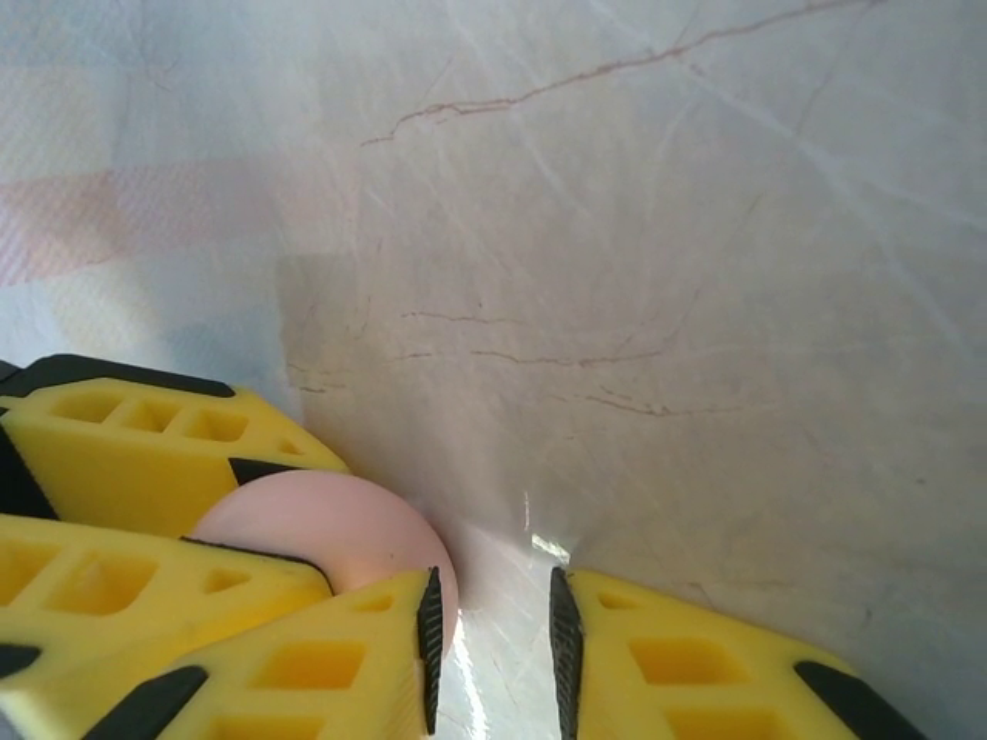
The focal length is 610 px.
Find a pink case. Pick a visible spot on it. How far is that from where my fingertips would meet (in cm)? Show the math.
Where the fingertips would meet: pixel (495, 600), depth ≈ 9.3 cm
Pink case: pixel (326, 532), depth ≈ 9.2 cm
Ahead = object depth - fingertip depth = 9.2 - 9.3 = -0.1 cm
Right of the fingertips ≈ -2.6 cm
Down from the fingertips ≈ -1.1 cm
Straight-line distance = sqrt(ahead^2 + right^2 + down^2) = sqrt((-0.1)^2 + (-2.6)^2 + (-1.1)^2) = 2.8 cm
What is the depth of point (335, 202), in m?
0.10
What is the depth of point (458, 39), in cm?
6.9
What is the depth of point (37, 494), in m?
0.11
